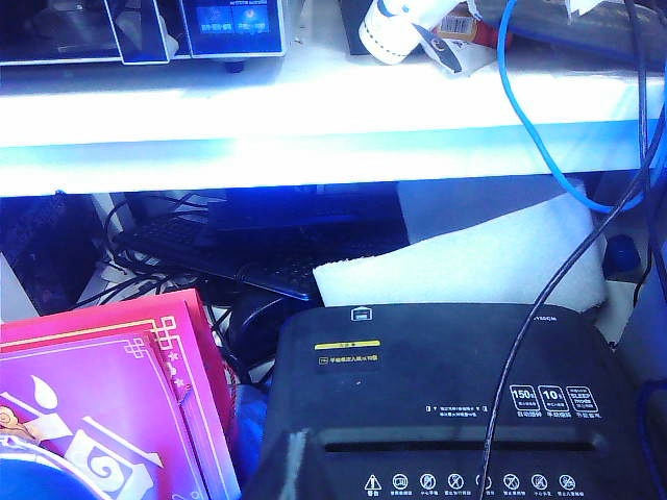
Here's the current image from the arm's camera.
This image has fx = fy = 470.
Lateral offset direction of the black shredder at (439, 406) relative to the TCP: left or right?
That's right.

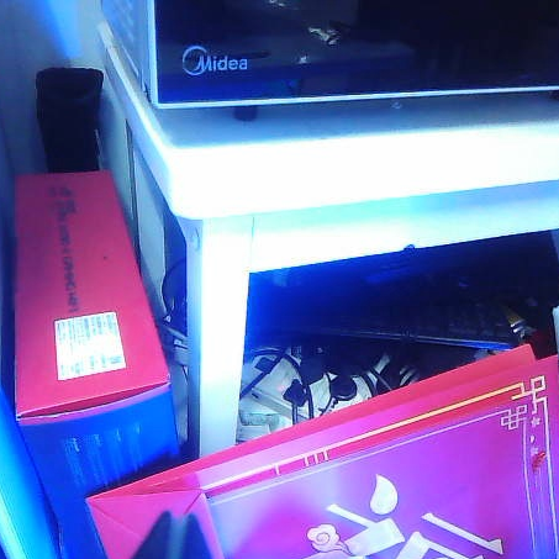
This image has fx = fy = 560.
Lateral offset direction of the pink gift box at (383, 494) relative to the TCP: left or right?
That's right.

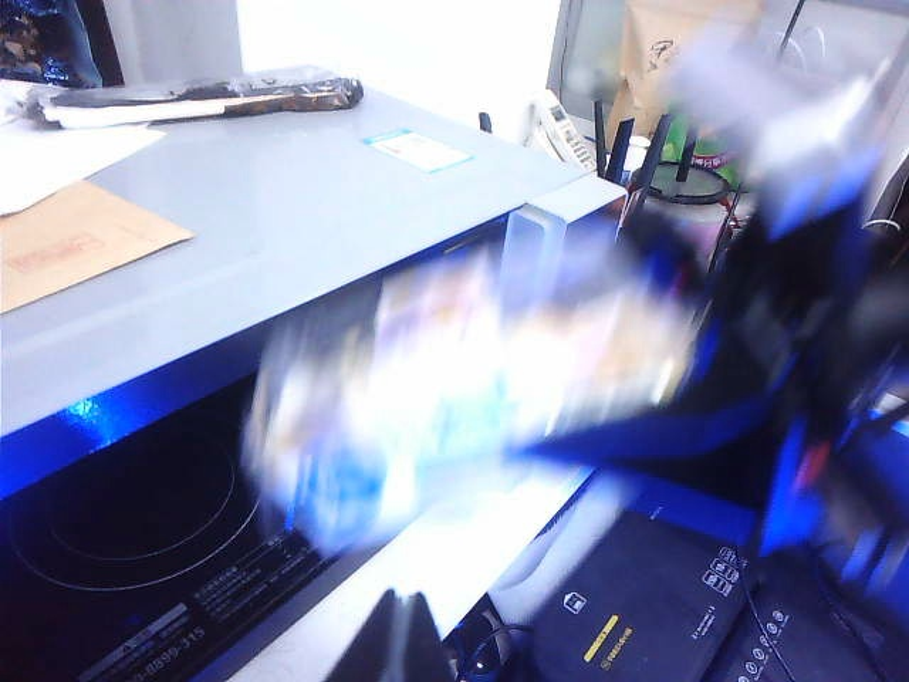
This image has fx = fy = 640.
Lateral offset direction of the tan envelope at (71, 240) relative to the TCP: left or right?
That's left.

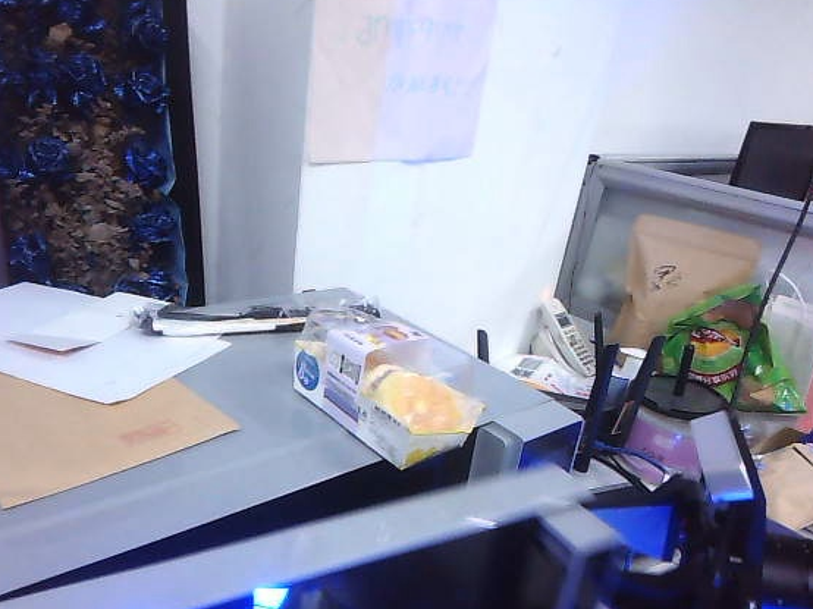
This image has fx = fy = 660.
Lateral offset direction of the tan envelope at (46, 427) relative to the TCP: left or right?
That's left.

